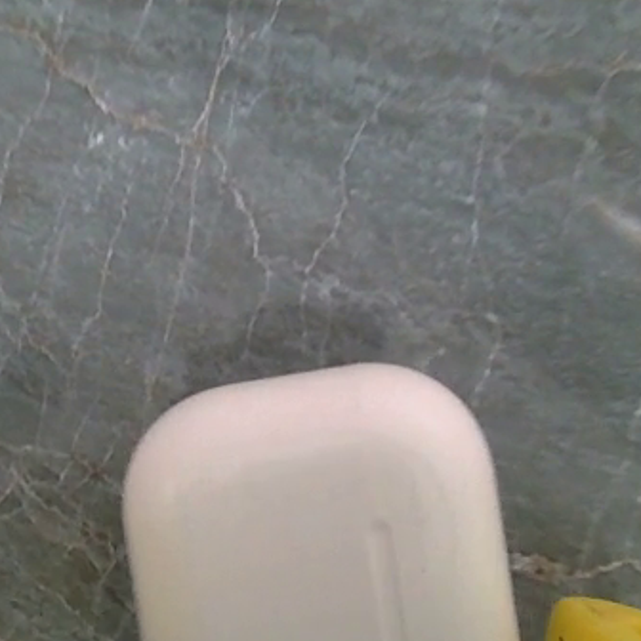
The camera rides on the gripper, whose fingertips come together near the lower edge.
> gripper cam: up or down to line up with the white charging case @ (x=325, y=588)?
up
